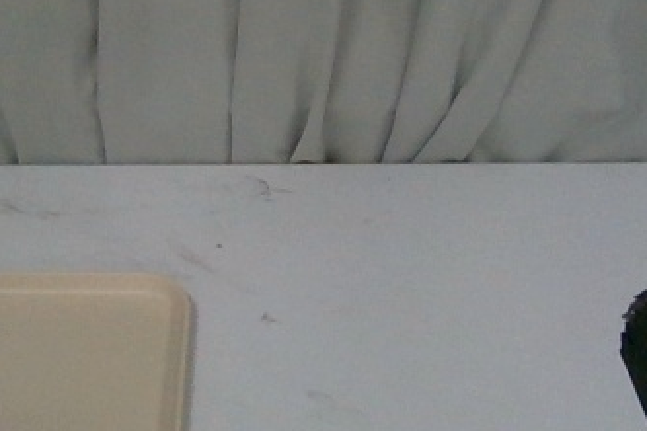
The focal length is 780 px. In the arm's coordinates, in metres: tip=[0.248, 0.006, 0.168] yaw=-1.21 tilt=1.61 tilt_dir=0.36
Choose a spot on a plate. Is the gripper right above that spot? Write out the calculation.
Plate: at (69, 342)
Spot straight below the gripper: below the image
Error right in the image ≈ -0.100 m
Error up in the image ≈ 0.270 m
Image right, in the arm's axes = (cos(yaw), sin(yaw)) = (cos(-1.21), sin(-1.21)) = (0.353, -0.936)
Image up, in the arm's axes = (-sin(yaw), cos(yaw)) = (0.936, 0.353)
Move = error right × image right + error up × image up = -0.100 × (0.353, -0.936) + 0.270 × (0.936, 0.353) = (0.217, 0.189) m
Goal = tip + move = (0.248, 0.006) + (0.217, 0.189) = (0.465, 0.195) m
Length of the move = √(0.217² + 0.189²) = 0.288 m
Lined up (within 0.02 m)? 0.288 ≥ 0.02, so no
